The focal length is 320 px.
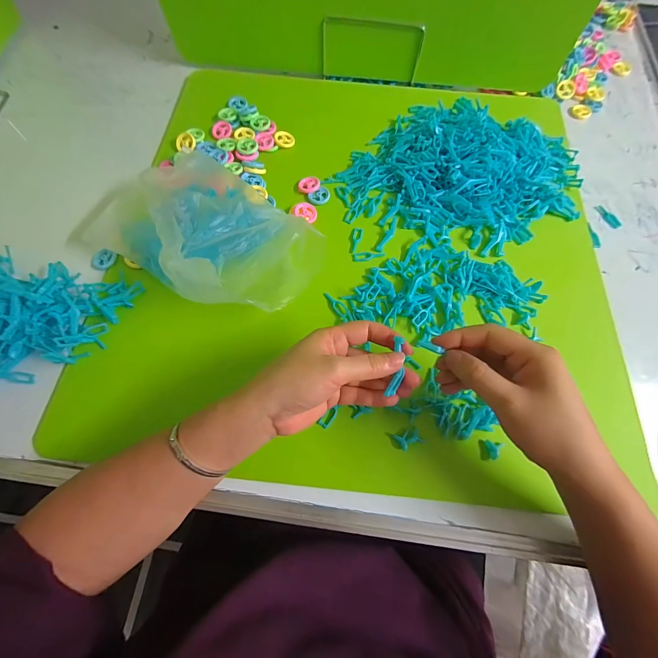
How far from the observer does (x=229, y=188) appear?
0.399 m

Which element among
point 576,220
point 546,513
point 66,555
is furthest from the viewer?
point 576,220

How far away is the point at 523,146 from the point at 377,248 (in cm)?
25.3

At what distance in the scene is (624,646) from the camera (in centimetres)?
24.1

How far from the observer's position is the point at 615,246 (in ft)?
1.354

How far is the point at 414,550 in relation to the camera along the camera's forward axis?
36.0 cm

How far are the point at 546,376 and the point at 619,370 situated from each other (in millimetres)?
209

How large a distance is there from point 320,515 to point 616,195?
560mm

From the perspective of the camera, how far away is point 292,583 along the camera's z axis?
27.7cm

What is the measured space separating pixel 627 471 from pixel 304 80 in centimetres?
66.0

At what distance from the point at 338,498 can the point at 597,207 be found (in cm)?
50.0

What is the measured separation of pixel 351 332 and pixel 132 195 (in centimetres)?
28.8

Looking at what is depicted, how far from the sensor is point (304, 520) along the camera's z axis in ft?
0.969

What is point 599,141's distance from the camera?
0.474m

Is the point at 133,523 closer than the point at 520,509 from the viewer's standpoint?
Yes

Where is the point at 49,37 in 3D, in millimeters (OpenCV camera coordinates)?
(-455, -475, 518)

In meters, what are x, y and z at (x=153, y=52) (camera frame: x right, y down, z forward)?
(-0.291, -0.458, 0.525)

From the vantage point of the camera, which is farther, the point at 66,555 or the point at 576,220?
the point at 576,220

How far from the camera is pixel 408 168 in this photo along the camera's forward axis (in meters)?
0.420

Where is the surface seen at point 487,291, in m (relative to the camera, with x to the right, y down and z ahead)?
(0.189, -0.044, 0.377)

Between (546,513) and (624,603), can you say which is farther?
(546,513)

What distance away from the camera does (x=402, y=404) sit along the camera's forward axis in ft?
1.085

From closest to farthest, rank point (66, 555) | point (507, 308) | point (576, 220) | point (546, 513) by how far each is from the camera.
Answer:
point (66, 555) < point (546, 513) < point (507, 308) < point (576, 220)
